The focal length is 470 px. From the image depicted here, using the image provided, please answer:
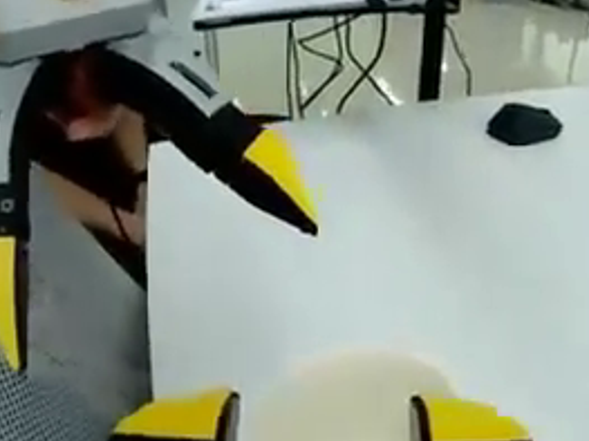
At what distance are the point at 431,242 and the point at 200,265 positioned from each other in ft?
0.628

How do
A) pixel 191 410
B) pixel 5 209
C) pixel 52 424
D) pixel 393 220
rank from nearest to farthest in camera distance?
pixel 191 410 < pixel 5 209 < pixel 52 424 < pixel 393 220

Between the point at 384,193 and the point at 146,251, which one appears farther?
the point at 384,193

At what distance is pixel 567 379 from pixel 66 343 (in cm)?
32.8

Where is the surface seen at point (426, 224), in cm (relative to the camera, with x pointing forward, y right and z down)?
(40.4, 11.6, 0.5)

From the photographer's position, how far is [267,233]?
405 mm

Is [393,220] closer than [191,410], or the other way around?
[191,410]

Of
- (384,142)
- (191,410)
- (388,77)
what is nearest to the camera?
(191,410)

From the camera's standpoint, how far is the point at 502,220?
0.402 m

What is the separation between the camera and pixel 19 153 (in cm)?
16.3

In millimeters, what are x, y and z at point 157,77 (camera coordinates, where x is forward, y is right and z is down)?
(202, -63, -64)

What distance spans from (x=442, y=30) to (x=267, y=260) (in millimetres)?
478

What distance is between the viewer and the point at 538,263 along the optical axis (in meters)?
0.356

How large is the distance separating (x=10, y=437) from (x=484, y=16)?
4442mm

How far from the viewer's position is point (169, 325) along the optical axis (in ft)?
1.076

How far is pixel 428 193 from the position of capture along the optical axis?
0.441 m

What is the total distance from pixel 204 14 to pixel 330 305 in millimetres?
345

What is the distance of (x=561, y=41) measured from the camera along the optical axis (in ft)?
10.690

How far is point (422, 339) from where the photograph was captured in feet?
1.014

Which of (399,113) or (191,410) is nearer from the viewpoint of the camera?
(191,410)

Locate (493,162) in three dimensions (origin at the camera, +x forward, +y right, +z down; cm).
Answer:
(48.0, 21.7, -6.0)

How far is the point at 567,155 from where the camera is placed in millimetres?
486

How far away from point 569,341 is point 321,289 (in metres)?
0.190
